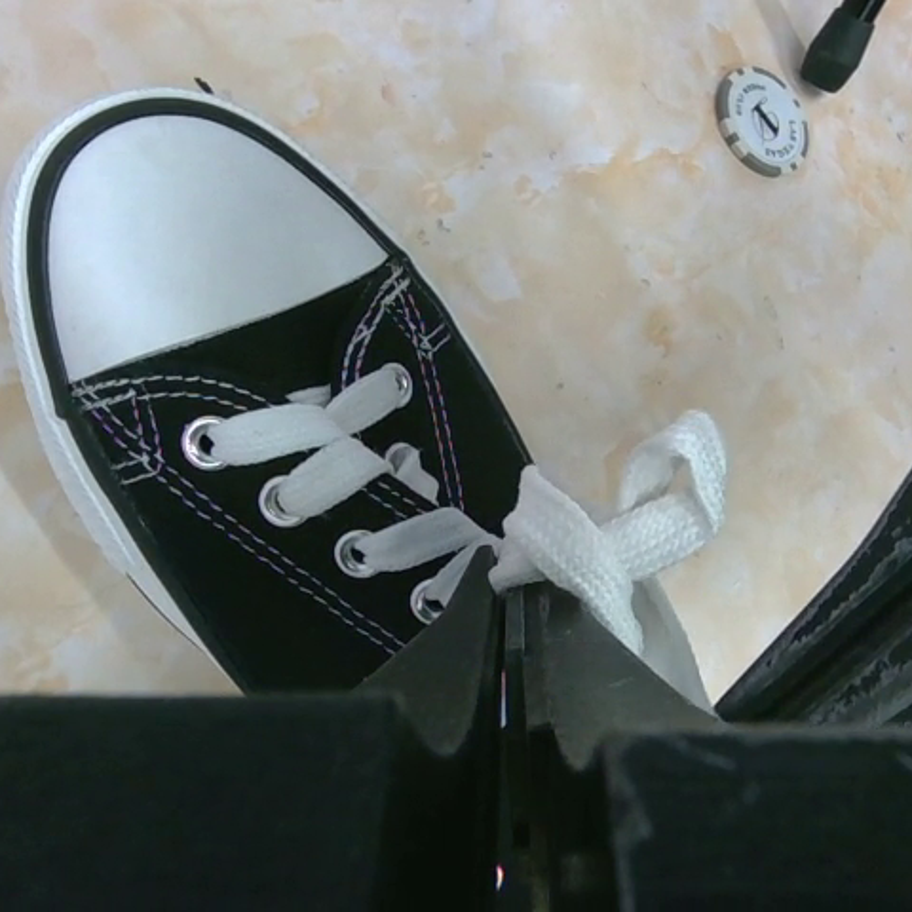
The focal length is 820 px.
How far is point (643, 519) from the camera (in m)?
0.120
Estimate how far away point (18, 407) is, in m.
0.170
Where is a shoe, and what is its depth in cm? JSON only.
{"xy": [284, 445], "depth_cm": 15.0}
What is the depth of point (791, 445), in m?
0.269
